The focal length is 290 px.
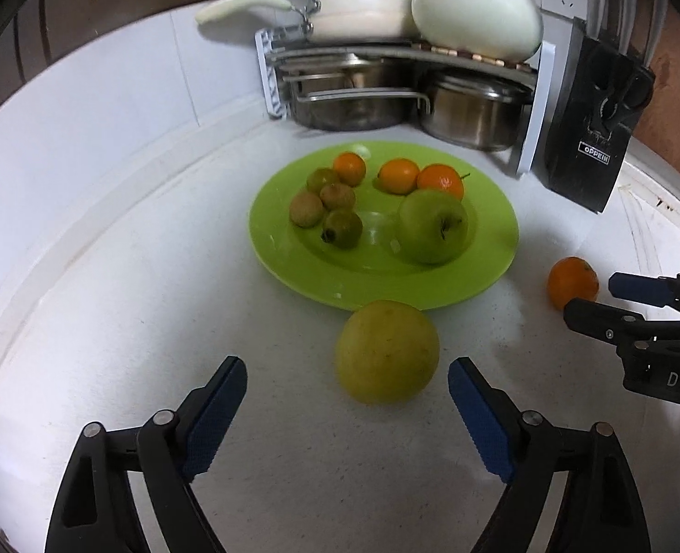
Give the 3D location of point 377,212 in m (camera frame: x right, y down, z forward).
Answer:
(0.032, -0.054, 0.236)

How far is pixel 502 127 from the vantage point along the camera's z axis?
29.3 centimetres

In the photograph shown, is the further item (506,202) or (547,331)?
(506,202)

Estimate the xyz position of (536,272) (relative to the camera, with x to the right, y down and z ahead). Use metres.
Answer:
(0.157, -0.004, 0.188)

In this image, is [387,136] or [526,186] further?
[387,136]

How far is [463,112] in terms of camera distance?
0.291 metres

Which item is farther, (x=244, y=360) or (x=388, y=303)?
(x=244, y=360)

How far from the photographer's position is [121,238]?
265mm

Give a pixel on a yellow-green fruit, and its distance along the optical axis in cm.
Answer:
[386,357], 11.5 cm

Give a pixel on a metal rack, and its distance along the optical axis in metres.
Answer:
[397, 52], 0.244 metres

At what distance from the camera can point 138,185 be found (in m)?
0.303

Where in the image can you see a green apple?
(433,231)

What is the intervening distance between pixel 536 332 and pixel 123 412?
0.290 meters

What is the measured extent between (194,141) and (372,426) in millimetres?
420

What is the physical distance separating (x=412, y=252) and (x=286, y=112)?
1.305 feet

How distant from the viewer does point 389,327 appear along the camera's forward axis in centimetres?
12.0

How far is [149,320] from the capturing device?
187 millimetres

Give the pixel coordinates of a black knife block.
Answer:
(591, 145)

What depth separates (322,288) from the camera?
172mm

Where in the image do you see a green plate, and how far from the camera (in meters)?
(490, 228), 0.202 meters

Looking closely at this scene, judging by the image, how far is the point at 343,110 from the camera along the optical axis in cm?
34.1

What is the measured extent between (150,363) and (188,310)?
5.0cm
